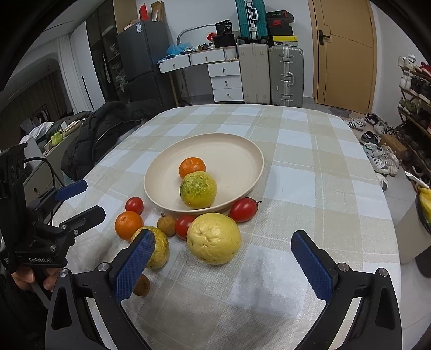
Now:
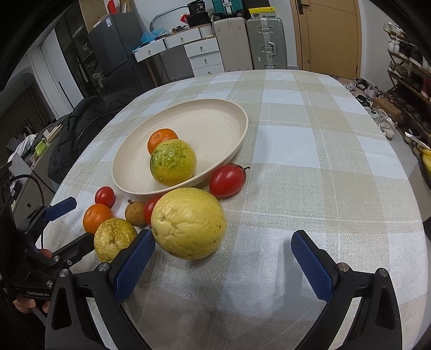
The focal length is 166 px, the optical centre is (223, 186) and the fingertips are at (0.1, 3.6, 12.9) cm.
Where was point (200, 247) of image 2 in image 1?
[223, 256]
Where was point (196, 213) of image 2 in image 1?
[224, 232]
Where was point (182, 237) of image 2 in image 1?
[213, 248]
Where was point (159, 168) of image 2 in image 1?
[188, 195]
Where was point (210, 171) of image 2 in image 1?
[231, 202]
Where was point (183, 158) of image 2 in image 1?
[206, 186]
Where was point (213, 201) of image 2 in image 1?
[235, 225]
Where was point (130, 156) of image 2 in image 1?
[159, 173]
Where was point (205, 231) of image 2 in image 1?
[229, 245]
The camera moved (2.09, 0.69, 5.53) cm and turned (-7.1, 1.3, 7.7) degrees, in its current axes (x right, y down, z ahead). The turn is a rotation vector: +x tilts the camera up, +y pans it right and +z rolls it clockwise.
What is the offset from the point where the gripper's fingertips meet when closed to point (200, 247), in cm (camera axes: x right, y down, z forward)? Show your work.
Same point in image 1: (223, 256)
Lens distortion: too large to triangulate
Depth by eye ≈ 11.0 cm
Right of the camera ≈ -1.6 cm
Down from the camera ≈ 4.3 cm
From the fingertips = (right, down, depth) - fingertips = (-1.6, 4.3, 11.0) - (0.1, 3.6, 12.9) = (-1.7, 0.7, -1.9) cm
Between the fingers? yes
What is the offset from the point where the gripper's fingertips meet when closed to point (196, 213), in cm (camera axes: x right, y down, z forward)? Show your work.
Same point in image 1: (224, 232)
Lens distortion: small
With the camera's turn undone = (224, 232) rotated by (7.1, -1.3, -7.7) degrees = (225, 210)
Parallax in x = 225 - 196 = 29 px
Pixels from centre = 225 - 223 = 2 px
Depth = (focal length · move right - pixels from centre · move ahead) / parallax = (166 · 2.09 - 2 · 5.53) / 29 = (346.94 - 11.06) / 29 = 335.88 / 29 = 11.6 cm
Right of the camera = (x - centre x) · depth / focal length = (196 - 223) · 11.6 / 166 = -1.9 cm
Down from the camera = (y - centre y) · depth / focal length = (213 - 186) · 11.6 / 166 = 1.9 cm
From the fingertips = (right, down, depth) - fingertips = (-1.9, 1.9, 11.6) - (0.1, 3.6, 12.9) = (-2.0, -1.7, -1.3) cm
Between the fingers? no
